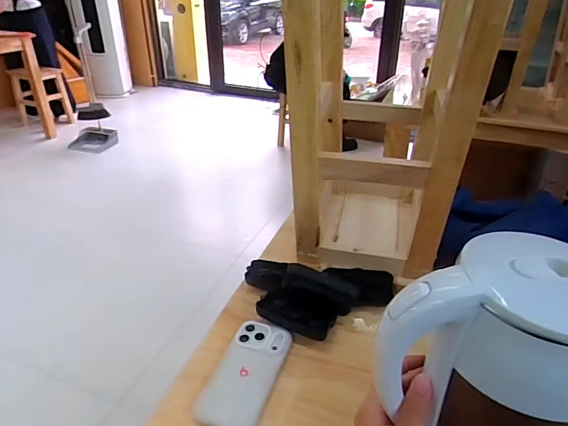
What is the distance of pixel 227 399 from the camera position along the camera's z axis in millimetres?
494

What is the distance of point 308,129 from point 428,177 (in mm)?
176

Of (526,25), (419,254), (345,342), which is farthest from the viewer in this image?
(526,25)

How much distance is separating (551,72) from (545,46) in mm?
158

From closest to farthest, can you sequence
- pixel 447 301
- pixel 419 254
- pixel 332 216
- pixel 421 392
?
pixel 447 301 → pixel 421 392 → pixel 419 254 → pixel 332 216

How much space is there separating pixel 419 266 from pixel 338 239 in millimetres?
166

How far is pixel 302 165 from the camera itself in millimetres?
597

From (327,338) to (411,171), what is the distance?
25.7cm

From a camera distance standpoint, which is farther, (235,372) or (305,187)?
(305,187)

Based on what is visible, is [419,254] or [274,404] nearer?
[274,404]

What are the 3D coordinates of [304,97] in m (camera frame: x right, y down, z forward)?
(0.028, -0.152, 0.542)

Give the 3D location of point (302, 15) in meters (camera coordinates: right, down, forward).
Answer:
(0.022, -0.235, 0.486)

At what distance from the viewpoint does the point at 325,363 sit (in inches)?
21.16

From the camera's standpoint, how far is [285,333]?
1.868ft

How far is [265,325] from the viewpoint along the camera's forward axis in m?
0.578

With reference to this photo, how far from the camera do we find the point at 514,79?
1.343m

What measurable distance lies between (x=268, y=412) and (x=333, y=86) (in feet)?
1.842

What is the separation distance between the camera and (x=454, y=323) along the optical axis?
32.9 cm

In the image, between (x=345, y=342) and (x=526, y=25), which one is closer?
(x=345, y=342)

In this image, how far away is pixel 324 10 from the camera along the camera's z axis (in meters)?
0.718

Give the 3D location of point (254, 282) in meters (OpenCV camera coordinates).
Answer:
(-0.046, 0.108, 0.654)

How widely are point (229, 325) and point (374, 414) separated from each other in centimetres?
25.9

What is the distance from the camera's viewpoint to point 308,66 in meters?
0.519
